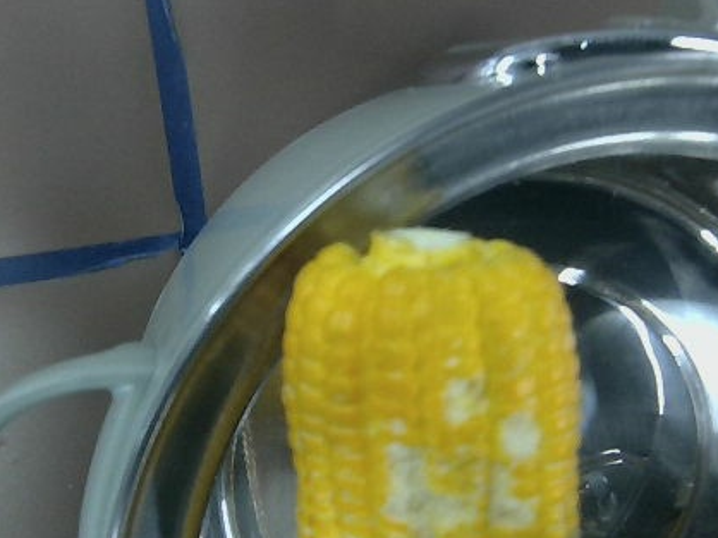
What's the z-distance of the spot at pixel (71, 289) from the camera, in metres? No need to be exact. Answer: Looks like 0.27 m.
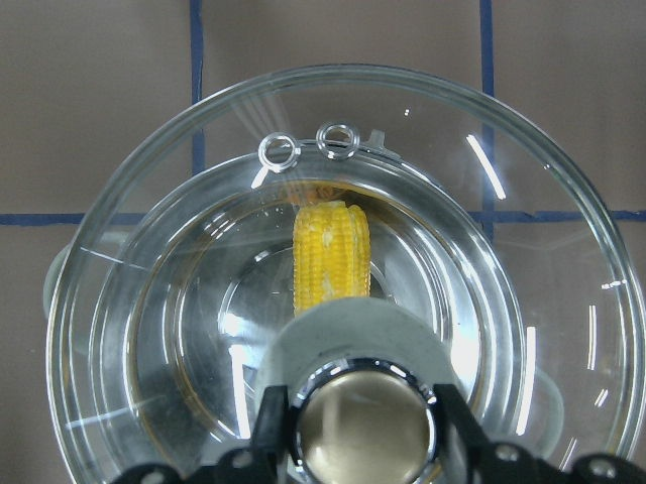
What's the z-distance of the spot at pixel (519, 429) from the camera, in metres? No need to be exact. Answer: Looks like 0.26 m.
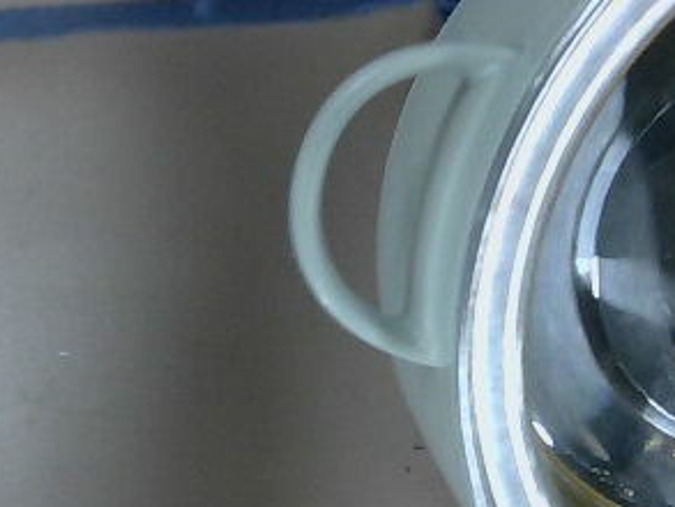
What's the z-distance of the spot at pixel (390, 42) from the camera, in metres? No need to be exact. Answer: Looks like 0.34 m.
